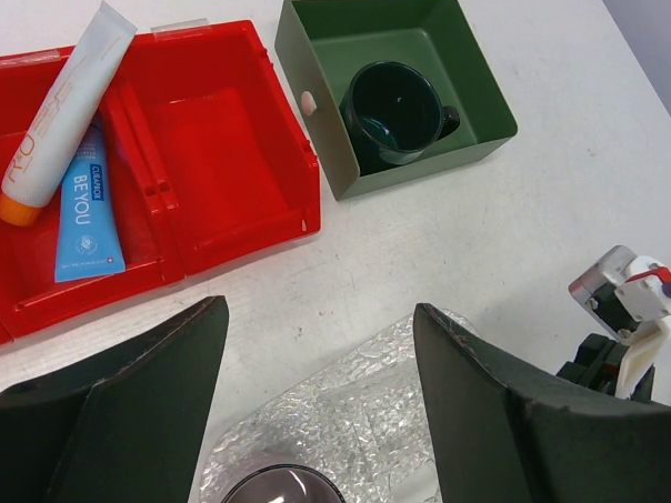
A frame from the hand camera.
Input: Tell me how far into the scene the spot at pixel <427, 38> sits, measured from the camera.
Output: The spot at pixel <427, 38> lies at roughly 51.6 cm from the camera.
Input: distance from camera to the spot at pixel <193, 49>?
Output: The z-distance from the camera to the spot at pixel <193, 49> is 35.4 cm.
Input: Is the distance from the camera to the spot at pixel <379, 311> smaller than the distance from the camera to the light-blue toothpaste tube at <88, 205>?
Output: No.
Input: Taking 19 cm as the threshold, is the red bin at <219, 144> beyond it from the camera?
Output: Yes.
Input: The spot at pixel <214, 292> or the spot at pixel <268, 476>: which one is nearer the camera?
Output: Between the spot at pixel <214, 292> and the spot at pixel <268, 476>, the one closer to the camera is the spot at pixel <268, 476>.
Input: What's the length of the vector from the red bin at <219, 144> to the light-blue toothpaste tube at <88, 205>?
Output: From the red bin at <219, 144> to the light-blue toothpaste tube at <88, 205> it is 13.1 cm.
